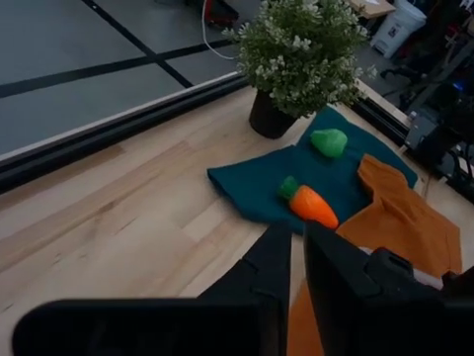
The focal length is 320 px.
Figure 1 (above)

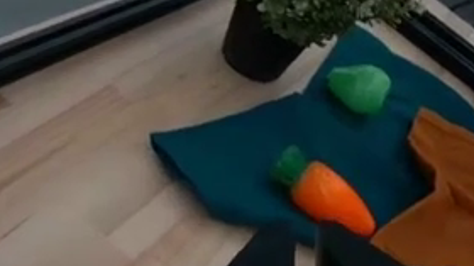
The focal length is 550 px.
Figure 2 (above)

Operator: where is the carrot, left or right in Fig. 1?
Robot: right
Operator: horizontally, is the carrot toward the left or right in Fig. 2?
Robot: right
